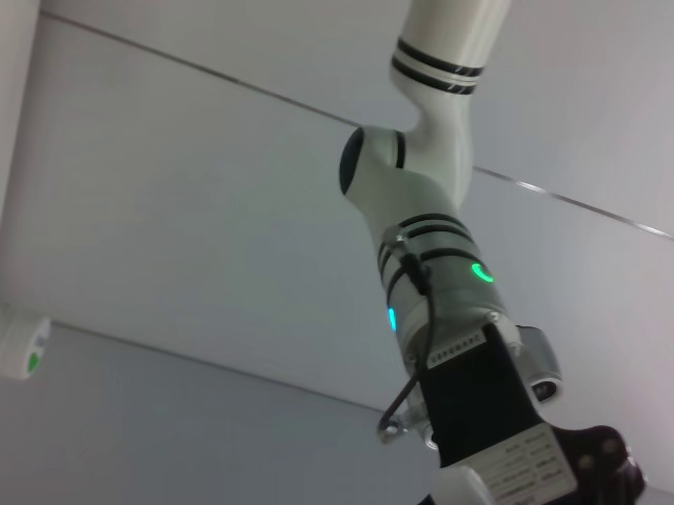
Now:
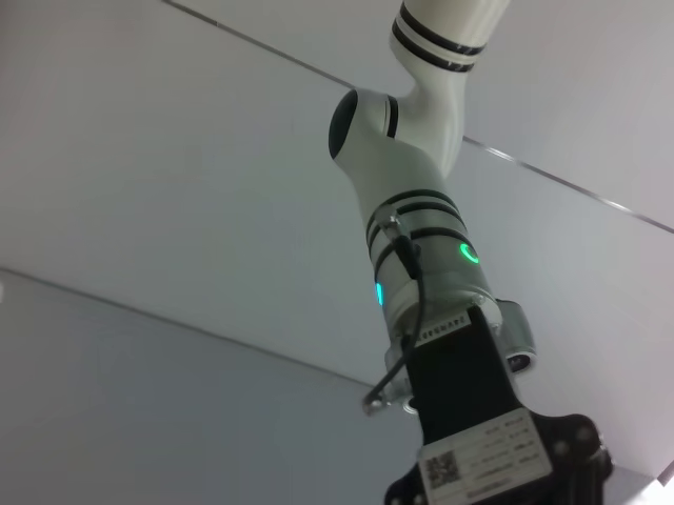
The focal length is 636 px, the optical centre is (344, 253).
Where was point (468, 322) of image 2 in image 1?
[483, 340]
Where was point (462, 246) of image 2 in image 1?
[474, 266]
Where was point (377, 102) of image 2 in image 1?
[384, 137]
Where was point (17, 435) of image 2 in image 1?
[53, 485]
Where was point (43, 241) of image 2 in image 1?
[79, 295]
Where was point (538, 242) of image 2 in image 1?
[568, 269]
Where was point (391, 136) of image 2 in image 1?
[399, 167]
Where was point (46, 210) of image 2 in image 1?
[81, 265]
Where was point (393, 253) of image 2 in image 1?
[404, 275]
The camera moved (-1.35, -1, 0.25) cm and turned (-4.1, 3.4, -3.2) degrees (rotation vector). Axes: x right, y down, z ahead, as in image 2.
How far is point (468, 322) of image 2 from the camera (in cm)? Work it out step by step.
In image 1: (483, 340)
Lens distortion: small
Without the rotation = (483, 340) rotated by (4.1, -3.4, 3.2) degrees = (439, 300)
Shift in x = 439 − 468 = -29 px
Pixels from centre = 439 − 344 = 95 px
Depth = (focal length × move right − pixels from centre × move ahead) ÷ shift = (636 × (-1.35) − 95 × 0.25) ÷ (-29) = (-858.6 − 23.75) ÷ (-29) = -882.35 ÷ (-29) = 30.4 cm
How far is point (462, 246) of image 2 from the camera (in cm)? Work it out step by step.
In image 1: (474, 266)
Lens distortion: small
Without the rotation = (474, 266) rotated by (4.1, -3.4, 3.2) degrees = (436, 227)
Shift in x = 436 − 462 = -26 px
Pixels from centre = 436 − 344 = 92 px
Depth = (focal length × move right − pixels from centre × move ahead) ÷ shift = (636 × (-1.35) − 92 × 0.25) ÷ (-26) = (-858.6 − 23) ÷ (-26) = -881.6 ÷ (-26) = 33.9 cm
